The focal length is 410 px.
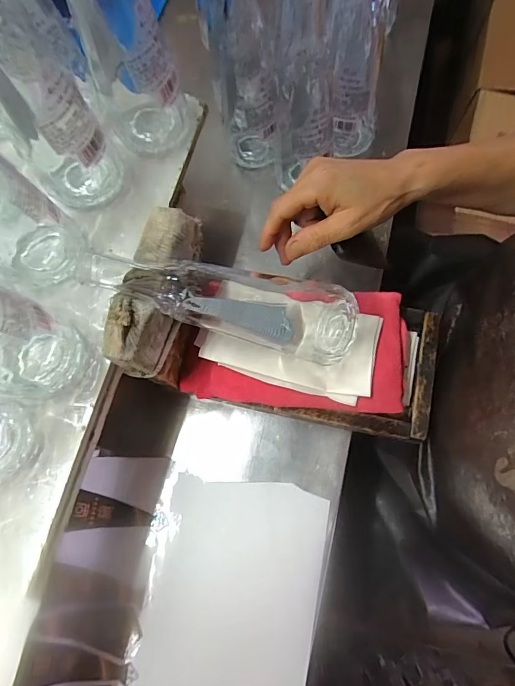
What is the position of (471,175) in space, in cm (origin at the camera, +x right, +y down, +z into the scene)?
(18.3, -14.3, 35.0)

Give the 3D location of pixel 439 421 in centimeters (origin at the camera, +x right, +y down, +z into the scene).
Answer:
(15.6, 6.7, 35.2)

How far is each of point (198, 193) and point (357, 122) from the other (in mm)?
194

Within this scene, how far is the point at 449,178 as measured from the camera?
34.4cm

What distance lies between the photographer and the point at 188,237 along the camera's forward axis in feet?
1.072

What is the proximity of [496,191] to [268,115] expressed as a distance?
0.239m

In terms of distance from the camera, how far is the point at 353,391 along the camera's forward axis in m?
0.356

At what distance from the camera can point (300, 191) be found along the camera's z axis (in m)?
0.334

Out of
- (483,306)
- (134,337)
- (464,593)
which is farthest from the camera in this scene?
(464,593)

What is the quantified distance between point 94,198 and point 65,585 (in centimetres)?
34.3

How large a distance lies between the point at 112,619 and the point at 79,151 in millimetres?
394

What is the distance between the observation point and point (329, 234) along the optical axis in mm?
344

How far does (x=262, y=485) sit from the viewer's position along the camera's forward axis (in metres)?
0.390

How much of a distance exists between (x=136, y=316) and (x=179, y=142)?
0.178m

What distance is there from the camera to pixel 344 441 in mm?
390

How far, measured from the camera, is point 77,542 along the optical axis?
1.234ft

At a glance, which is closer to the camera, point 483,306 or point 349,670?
point 483,306

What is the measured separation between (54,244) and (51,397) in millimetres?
126

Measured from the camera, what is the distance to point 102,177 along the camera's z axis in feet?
1.143

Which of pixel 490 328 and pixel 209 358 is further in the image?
pixel 209 358

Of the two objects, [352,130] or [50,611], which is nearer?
[50,611]

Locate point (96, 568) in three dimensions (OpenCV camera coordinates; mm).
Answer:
(-148, 208, 376)

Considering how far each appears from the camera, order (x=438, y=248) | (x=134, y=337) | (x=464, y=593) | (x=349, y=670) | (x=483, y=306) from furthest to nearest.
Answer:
(x=349, y=670) > (x=438, y=248) > (x=464, y=593) > (x=483, y=306) > (x=134, y=337)
